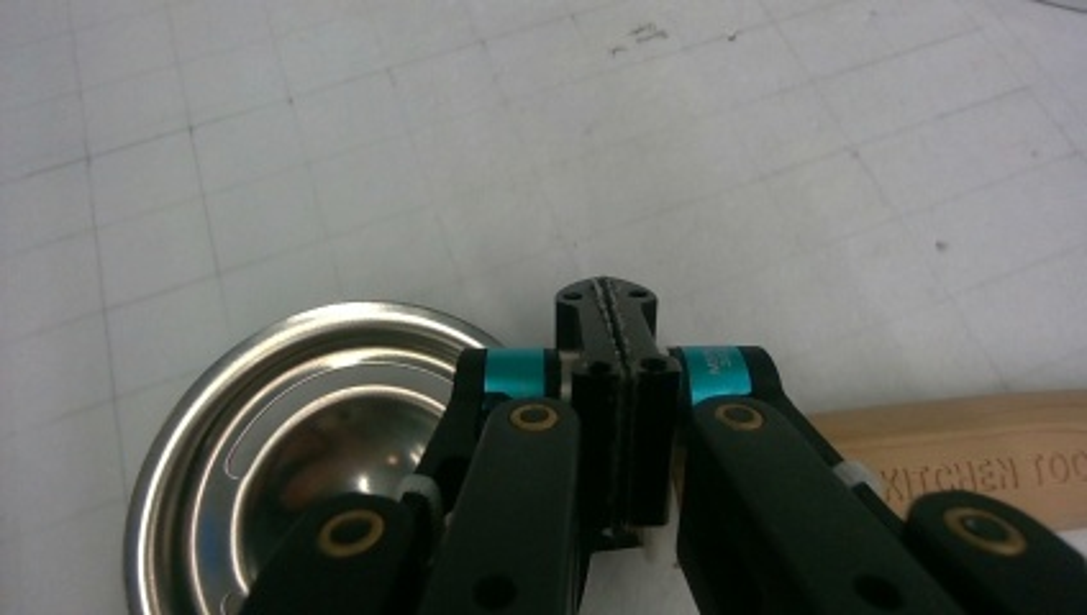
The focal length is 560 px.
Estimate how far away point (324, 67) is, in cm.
13.5
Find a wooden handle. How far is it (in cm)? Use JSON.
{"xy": [998, 444], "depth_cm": 8.6}
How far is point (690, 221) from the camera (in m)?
0.121
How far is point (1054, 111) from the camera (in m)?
0.130
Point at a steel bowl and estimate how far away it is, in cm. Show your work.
Location: (301, 426)
Endpoints: (127, 562), (448, 316)
Apparent size = √((448 - 127)² + (562 - 316)²) = 404 px
Actual size ≈ 7.2 cm
Distance = focal length · actual size / apparent size = 560 · 7.2 / 404 = 10.0 cm
